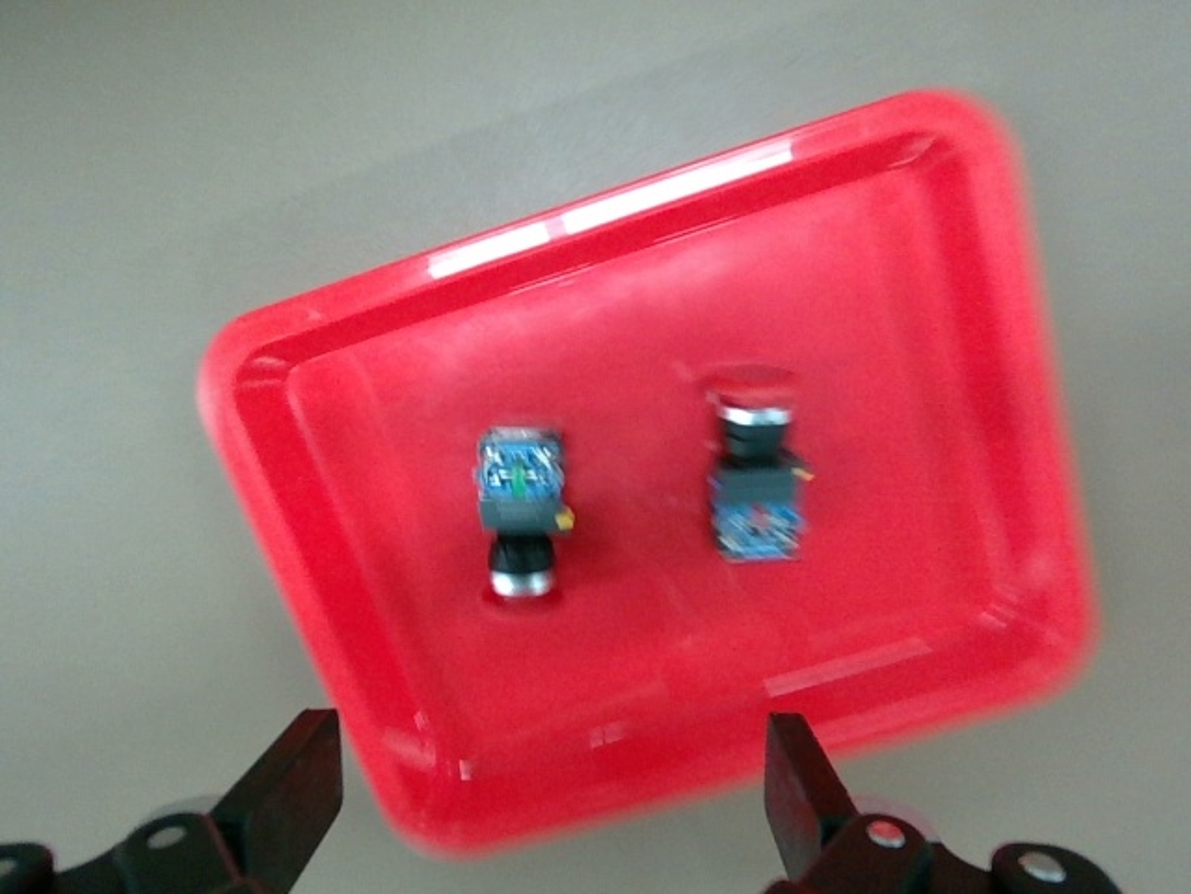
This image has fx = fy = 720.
What's the camera depth reading for the red tray?
~12.0 inches

What's the actual width across the red tray?
~13.1 inches

